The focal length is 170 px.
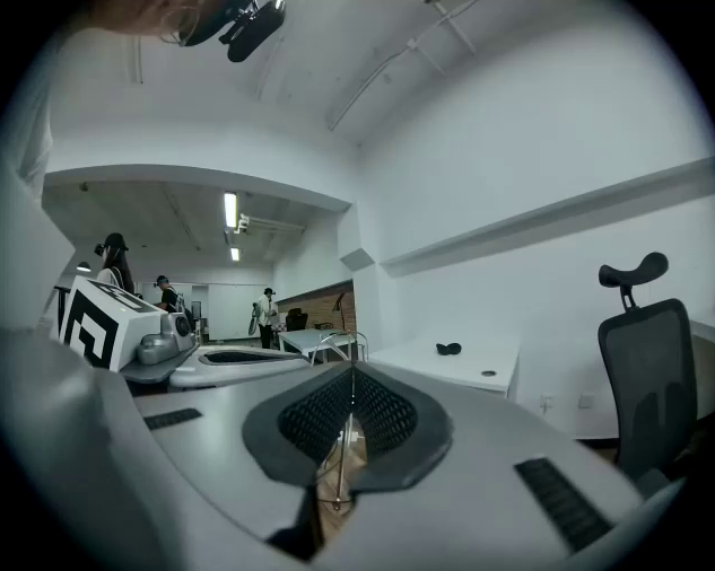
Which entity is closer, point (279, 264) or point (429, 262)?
point (429, 262)

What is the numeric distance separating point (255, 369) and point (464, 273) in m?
1.32

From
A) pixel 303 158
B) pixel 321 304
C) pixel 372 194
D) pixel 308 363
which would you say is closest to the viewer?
pixel 308 363

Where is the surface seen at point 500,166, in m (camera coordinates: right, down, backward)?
(0.876, -0.725, -0.719)

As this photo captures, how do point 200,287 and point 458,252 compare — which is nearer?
point 458,252

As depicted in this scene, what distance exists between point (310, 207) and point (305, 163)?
6.180 ft

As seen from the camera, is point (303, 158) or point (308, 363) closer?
point (308, 363)

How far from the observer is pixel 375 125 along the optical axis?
1.61 m

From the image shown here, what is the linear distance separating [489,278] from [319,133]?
225.3cm

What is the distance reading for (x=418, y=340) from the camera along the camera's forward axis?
1.36 m

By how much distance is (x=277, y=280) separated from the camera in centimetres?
568.6

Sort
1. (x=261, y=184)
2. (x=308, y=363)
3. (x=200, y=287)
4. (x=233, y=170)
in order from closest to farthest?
(x=308, y=363) < (x=233, y=170) < (x=261, y=184) < (x=200, y=287)

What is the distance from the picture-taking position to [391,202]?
1.48 meters

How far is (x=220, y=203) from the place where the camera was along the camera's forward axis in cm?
276.6

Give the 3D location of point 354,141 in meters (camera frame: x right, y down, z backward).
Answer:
(-0.051, -1.902, -1.849)

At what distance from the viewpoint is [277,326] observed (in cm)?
363.0

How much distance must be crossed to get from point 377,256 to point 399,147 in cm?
113.2

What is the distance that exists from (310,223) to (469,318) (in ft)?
10.56

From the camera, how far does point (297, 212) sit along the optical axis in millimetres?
3357

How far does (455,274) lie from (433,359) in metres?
0.65

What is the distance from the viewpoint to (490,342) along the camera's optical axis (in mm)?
937

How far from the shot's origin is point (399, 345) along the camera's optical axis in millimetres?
1258

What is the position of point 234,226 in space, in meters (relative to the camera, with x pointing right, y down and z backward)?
(-2.571, -1.223, -3.009)
